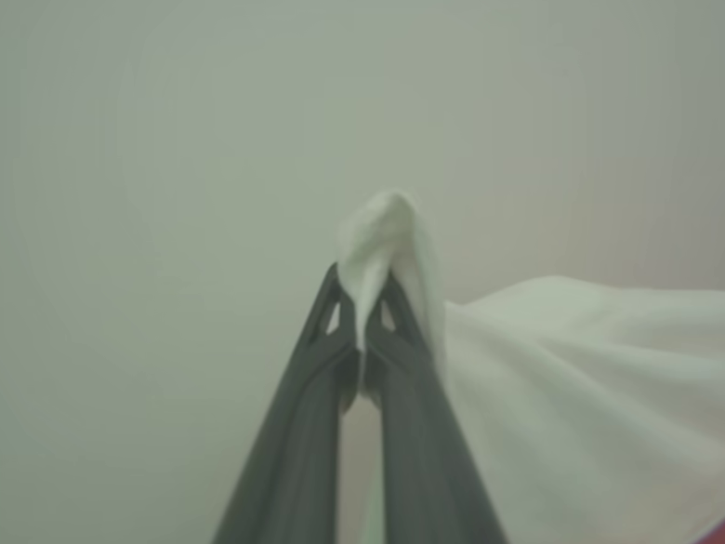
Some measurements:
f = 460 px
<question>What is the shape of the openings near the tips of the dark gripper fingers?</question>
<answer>Roughly triangular</answer>
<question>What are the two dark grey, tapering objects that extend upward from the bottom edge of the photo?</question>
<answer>Gripper fingers</answer>
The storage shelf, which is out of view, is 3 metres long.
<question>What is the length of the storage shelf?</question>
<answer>The storage shelf is 3 metres long.</answer>
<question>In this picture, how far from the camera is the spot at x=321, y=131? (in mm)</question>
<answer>221 millimeters.</answer>
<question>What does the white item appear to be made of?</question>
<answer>Soft fabric</answer>
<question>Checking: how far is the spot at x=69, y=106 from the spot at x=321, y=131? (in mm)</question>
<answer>124 millimeters.</answer>
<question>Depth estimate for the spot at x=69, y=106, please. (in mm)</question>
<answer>221 millimeters.</answer>
